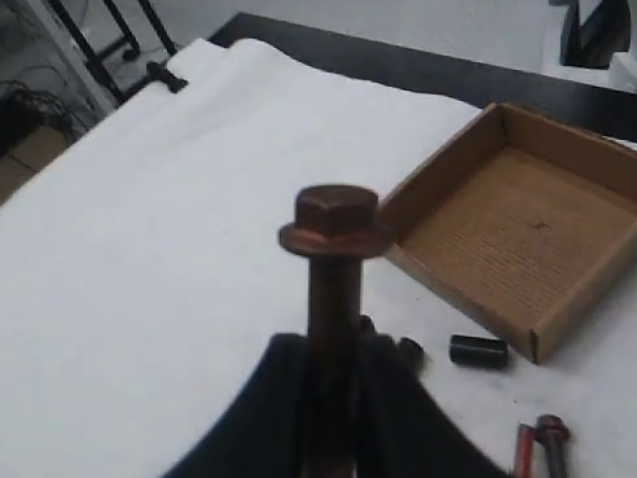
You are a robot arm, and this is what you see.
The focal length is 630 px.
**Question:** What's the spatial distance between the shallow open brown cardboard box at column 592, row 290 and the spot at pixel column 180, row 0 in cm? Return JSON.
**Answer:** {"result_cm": 254.9}

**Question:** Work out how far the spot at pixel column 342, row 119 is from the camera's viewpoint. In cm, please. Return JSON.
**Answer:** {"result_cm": 61.7}

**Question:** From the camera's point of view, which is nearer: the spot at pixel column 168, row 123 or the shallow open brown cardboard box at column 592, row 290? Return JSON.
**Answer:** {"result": "shallow open brown cardboard box at column 592, row 290"}

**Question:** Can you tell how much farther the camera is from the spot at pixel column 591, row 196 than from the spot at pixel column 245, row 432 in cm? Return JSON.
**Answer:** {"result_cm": 38.0}

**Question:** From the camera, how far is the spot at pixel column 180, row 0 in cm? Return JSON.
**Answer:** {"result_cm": 260.5}

